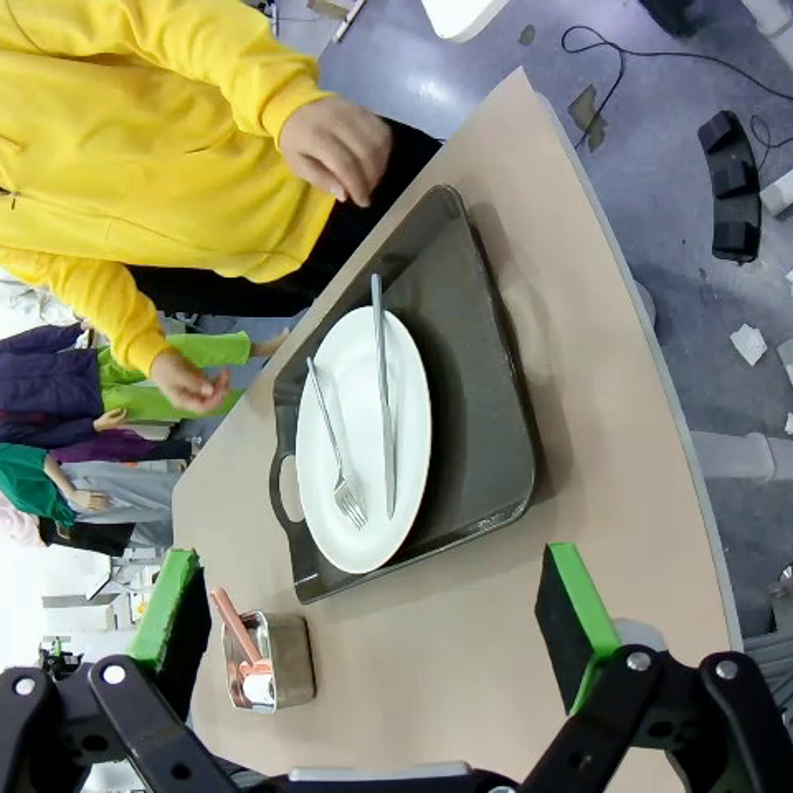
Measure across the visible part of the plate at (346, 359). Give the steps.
Actual size ≈ 24.8 cm
Opposite edges: (353, 572), (373, 317)
Size in pixels = √((373 - 353)² + (572 - 317)²) = 256 px
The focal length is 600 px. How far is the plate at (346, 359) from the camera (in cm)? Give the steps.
Distance from the camera = focal length · actual size / size in pixels = 600 · 24.8 / 256 = 58.1 cm
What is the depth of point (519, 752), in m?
0.384
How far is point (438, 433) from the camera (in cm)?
50.3
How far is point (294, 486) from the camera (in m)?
0.742
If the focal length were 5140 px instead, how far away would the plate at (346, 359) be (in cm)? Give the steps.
Distance from the camera = focal length · actual size / size in pixels = 5140 · 24.8 / 256 = 497.9 cm
